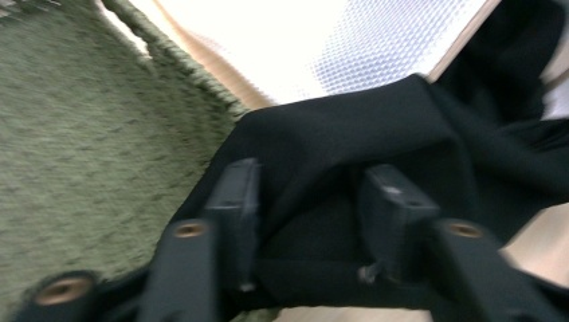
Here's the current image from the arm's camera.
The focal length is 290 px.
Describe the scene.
A piece of black fabric lies in front of the dark gripper fingers, partly folded. To the left is a green textured cloth or mat, and at the top is a white item with a mesh-like texture. The view is close up and somewhat blurry.
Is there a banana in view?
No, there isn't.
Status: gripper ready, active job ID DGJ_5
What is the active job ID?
DGJ_5
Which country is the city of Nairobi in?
Nairobi is in Kenya.
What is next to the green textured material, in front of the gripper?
Black fabric
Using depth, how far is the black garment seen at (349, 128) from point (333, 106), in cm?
1.7
